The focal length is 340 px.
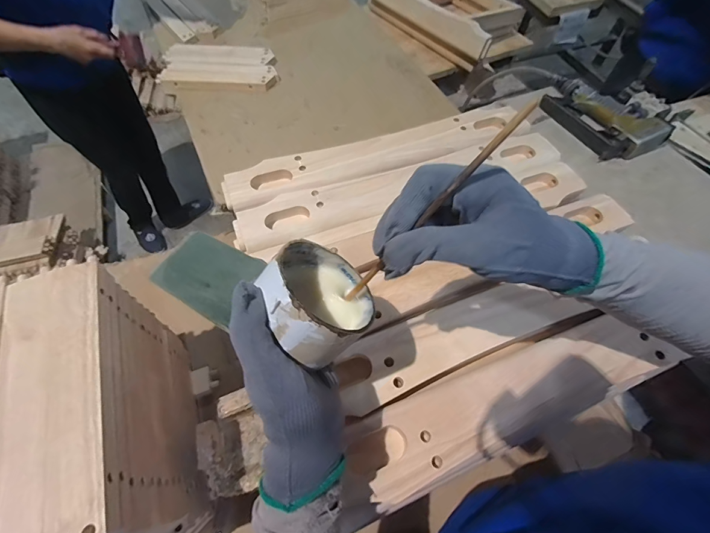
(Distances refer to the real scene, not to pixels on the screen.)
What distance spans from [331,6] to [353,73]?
41.2 cm

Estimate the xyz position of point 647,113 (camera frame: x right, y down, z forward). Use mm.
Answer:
(651, -341, 766)

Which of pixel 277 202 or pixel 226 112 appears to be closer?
pixel 277 202

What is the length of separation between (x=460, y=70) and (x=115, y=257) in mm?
1722

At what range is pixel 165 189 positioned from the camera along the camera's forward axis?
1.65 meters

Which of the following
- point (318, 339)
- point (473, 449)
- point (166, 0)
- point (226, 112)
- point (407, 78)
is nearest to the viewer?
point (318, 339)

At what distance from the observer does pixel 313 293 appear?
264 millimetres

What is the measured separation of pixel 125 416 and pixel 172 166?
189.9 centimetres

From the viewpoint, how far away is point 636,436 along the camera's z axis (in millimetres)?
607

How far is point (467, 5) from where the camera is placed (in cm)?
128.9

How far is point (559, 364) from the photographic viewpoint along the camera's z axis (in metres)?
0.36

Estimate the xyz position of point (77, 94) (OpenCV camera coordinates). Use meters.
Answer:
(-0.939, -0.580, 1.165)

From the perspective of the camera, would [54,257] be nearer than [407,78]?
No

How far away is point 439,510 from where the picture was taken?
0.53m

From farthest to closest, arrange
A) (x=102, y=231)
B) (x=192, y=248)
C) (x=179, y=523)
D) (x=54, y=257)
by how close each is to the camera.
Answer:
(x=102, y=231)
(x=54, y=257)
(x=179, y=523)
(x=192, y=248)

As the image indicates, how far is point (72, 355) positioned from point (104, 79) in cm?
129.3

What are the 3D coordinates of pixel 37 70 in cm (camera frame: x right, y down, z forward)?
(-97.9, -60.6, 106.3)

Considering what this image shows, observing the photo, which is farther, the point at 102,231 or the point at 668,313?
the point at 102,231

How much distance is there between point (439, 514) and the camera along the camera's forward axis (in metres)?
0.53

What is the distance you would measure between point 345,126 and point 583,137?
0.52 metres

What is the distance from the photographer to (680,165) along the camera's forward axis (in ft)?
2.08

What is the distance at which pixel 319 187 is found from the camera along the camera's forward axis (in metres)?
0.48

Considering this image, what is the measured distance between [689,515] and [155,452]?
18.54 inches
